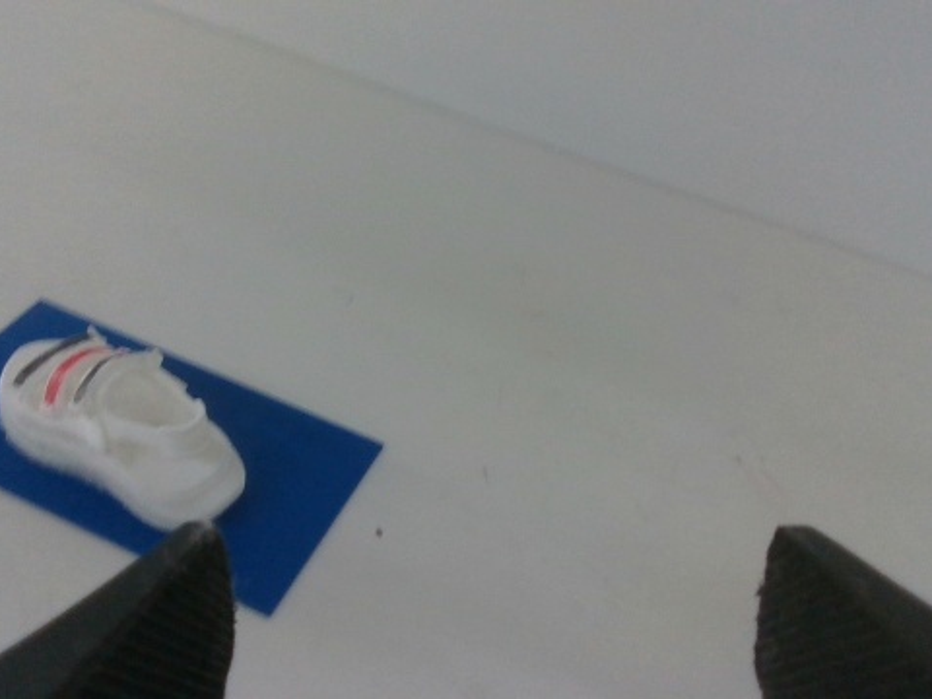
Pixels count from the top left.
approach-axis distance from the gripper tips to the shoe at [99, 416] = 22 cm
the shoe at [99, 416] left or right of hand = left
